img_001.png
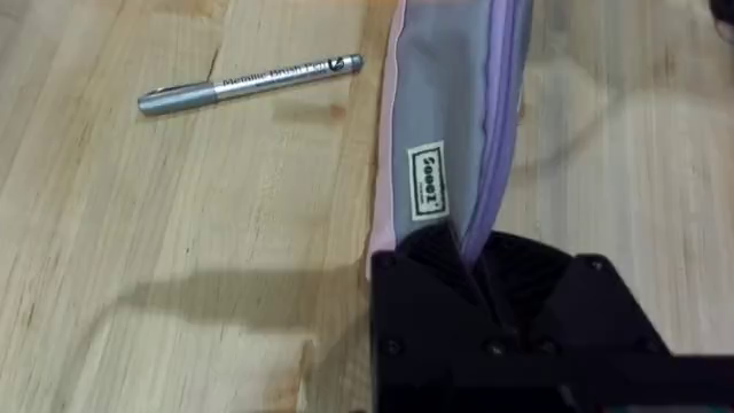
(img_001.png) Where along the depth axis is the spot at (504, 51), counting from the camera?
187 mm.
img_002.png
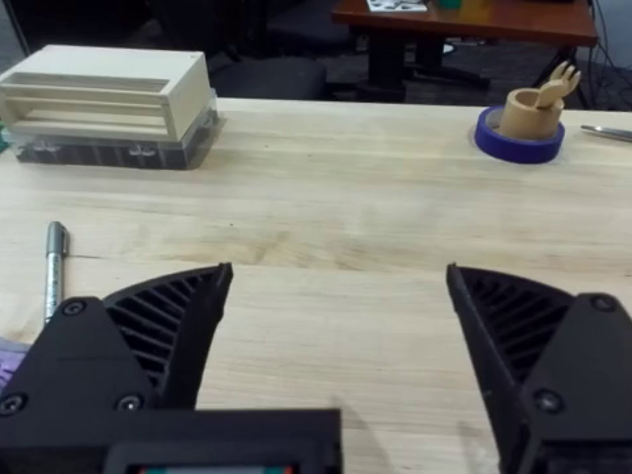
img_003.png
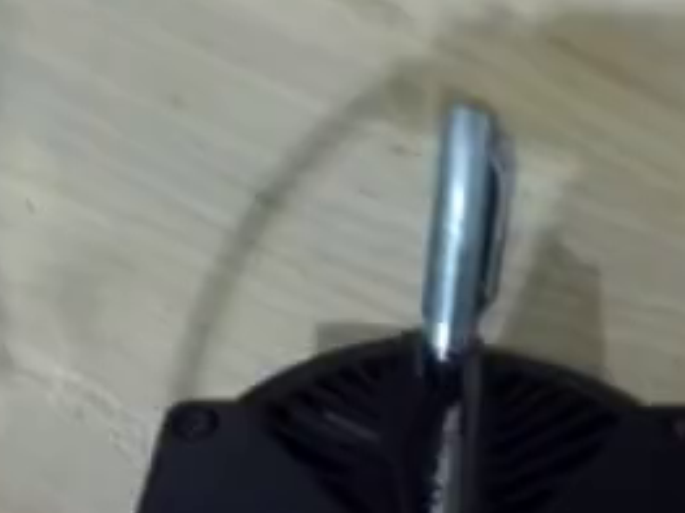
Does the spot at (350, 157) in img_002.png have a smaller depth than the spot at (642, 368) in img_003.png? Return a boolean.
False
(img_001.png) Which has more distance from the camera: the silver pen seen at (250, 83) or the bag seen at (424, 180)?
The silver pen.
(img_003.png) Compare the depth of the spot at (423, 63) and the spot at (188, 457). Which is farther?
The spot at (423, 63).
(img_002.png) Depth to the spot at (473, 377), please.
324 mm.
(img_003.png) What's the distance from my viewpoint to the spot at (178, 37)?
216 mm.
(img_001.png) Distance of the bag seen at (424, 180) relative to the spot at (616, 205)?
175 mm.
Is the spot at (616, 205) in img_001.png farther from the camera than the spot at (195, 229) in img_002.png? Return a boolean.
False
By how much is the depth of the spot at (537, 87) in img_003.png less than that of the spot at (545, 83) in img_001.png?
112 mm.
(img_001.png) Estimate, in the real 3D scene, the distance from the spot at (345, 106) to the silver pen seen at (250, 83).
63 mm.
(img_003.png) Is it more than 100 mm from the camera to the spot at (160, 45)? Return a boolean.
True
